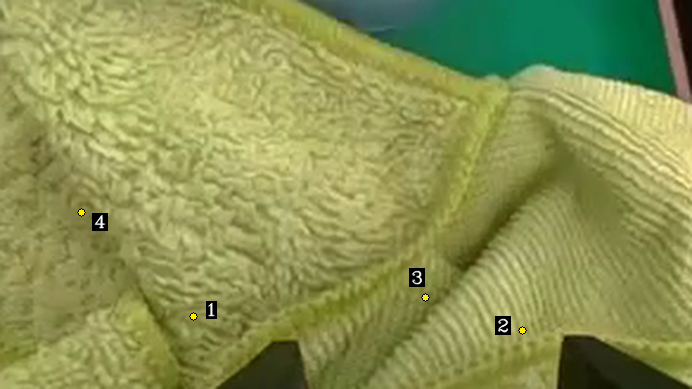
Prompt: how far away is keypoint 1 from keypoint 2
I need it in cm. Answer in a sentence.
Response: My estimate is 5.5 centimeters.

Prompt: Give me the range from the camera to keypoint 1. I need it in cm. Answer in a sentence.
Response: The depth is 12.7 centimeters.

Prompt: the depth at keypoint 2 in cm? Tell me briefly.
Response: Maybe 12.8 centimeters.

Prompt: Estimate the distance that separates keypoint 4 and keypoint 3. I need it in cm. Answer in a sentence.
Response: They're about 6.3 centimeters apart.

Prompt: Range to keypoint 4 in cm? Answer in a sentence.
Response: I'd say 13.7 centimeters.

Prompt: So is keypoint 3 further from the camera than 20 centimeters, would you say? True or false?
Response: false

